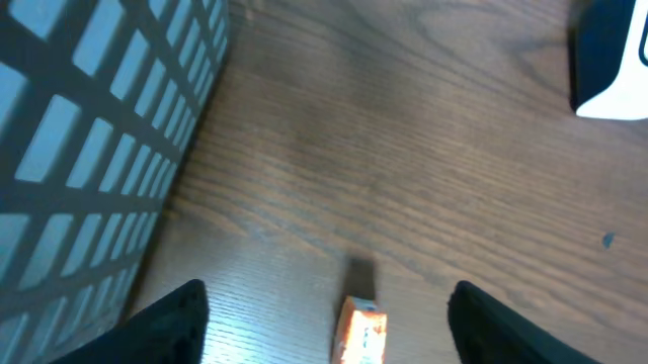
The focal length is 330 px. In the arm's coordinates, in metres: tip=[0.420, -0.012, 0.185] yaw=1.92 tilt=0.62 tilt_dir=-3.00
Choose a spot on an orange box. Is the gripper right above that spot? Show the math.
Orange box: pixel (360, 335)
Spot straight below the gripper: (293, 254)
Gap right in the picture ≈ 0.046 m
Gap up in the picture ≈ -0.053 m
Picture right, in the arm's axes = (cos(yaw), sin(yaw)) = (cos(1.92), sin(1.92)) = (-0.342, 0.940)
Picture up, in the arm's axes = (-sin(yaw), cos(yaw)) = (-0.940, -0.342)
Move = gap right * picture right + gap up * picture up = 0.046 * (-0.342, 0.940) + (-0.053) * (-0.940, -0.342) = (0.034, 0.061) m
New position = tip + move = (0.420, -0.012) + (0.034, 0.061) = (0.454, 0.049) m
Length of the move = sqrt(0.034^2 + 0.061^2) = 0.070 m
Lined up (within 0.02 m)? 0.070 >= 0.02, so no
